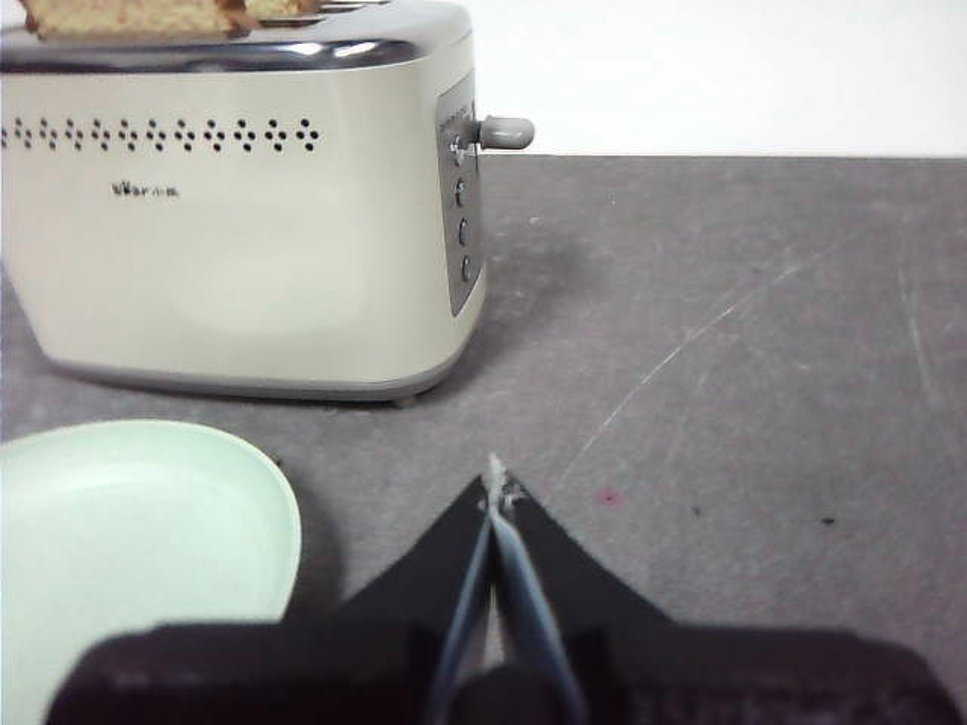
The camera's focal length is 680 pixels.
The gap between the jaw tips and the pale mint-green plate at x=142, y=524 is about 23.1 cm.
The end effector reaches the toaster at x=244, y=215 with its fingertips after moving 11.0 cm to the left, 2.3 cm up and 18.9 cm forward.
